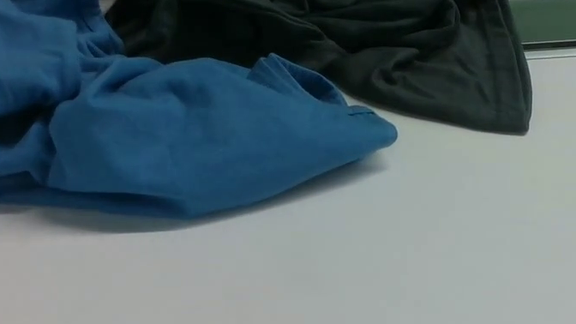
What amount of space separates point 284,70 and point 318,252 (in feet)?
0.41

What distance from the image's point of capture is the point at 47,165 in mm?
442

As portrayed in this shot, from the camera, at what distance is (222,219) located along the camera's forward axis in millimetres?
418

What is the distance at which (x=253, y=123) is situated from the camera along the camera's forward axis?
1.389ft

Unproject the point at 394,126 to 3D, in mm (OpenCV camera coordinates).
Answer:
(60, -20, 435)

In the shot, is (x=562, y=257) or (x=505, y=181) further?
(x=505, y=181)

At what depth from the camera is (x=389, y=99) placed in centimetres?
49.3

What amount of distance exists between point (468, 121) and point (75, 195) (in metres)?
0.23

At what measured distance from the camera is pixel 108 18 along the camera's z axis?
1.846ft

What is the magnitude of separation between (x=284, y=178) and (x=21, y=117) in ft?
0.50

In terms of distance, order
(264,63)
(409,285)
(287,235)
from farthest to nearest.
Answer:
(264,63)
(287,235)
(409,285)

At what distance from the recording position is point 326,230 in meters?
0.40

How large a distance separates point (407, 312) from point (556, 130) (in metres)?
0.18

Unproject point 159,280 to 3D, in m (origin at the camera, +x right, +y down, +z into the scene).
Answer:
(-0.061, 0.057, 0.382)

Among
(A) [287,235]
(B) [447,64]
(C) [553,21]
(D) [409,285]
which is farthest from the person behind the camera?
(C) [553,21]

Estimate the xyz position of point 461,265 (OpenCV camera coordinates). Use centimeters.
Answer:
(8.3, 5.0, 36.7)

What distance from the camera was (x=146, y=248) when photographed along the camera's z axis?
40.4 centimetres

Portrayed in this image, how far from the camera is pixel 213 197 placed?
1.369 ft

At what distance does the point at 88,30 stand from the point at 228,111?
147 mm

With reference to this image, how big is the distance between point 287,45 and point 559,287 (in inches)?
9.96

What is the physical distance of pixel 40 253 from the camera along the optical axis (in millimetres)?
411

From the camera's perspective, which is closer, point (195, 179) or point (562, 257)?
point (562, 257)

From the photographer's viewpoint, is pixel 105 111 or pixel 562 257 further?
pixel 105 111
